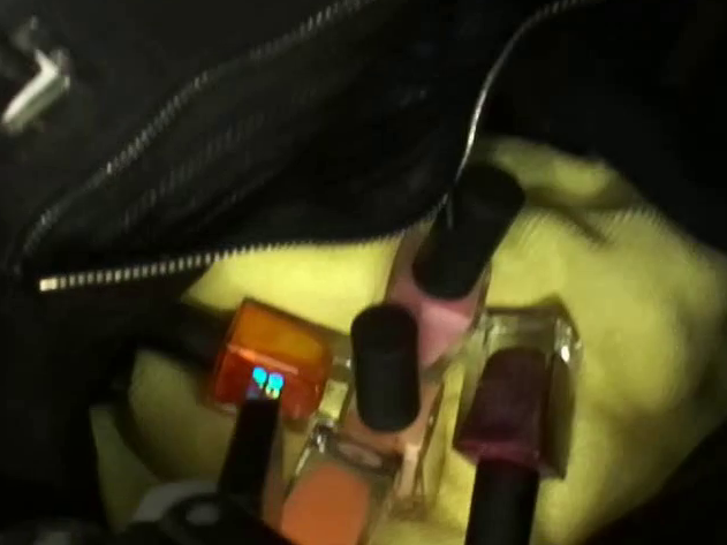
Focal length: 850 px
<question>Is the open zip @ column 128, row 270 more distant from the camera than 28 centimeters? Yes or no?</question>
<answer>No.</answer>
<question>Tell me the distance between the camera and pixel column 425, row 520. Measure in centimetres.</question>
<answer>26.8 centimeters.</answer>
<question>From this vantage point, how far off is the maroon bottle @ column 514, row 406? Measure in centimetres.</question>
<answer>22.9 centimeters.</answer>
<question>Seen from the camera, which is farther off, the orange bottle @ column 272, row 341 or pixel column 540, row 38?</question>
<answer>The orange bottle @ column 272, row 341.</answer>
<question>Where along the depth axis is the coral bottle @ column 327, row 508, counting from the camera? Measure in centimetres.</question>
<answer>25.4 centimeters.</answer>
<question>What distance separates pixel column 361, row 492 from the camera? Measure in centimetres.</question>
<answer>25.1 centimeters.</answer>
